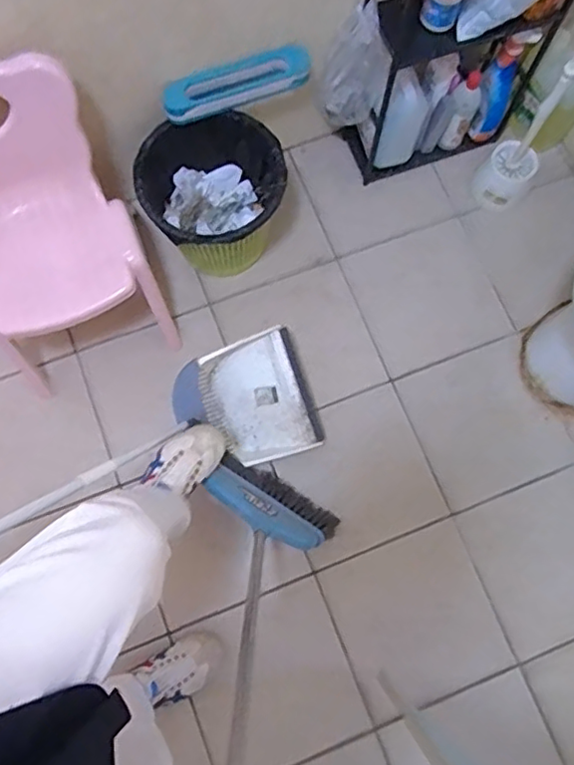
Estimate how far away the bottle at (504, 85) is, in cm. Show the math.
Endpoints: (526, 30), (474, 143)
Physical size ~ 25.5 cm
Size in the image = sqrt((526 - 474)**2 + (143 - 30)**2) = 124 px
Focal length ~ 610 px
Distance = focal length * physical size / size in the image = 610 * 25.5 / 124 = 125.4 cm
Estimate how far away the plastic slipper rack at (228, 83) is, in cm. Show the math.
Endpoints: (163, 106), (311, 60)
Physical size ~ 27.6 cm
Size in the image = sqrt((311 - 163)**2 + (106 - 60)**2) = 155 px
Distance = focal length * physical size / size in the image = 610 * 27.6 / 155 = 108.6 cm
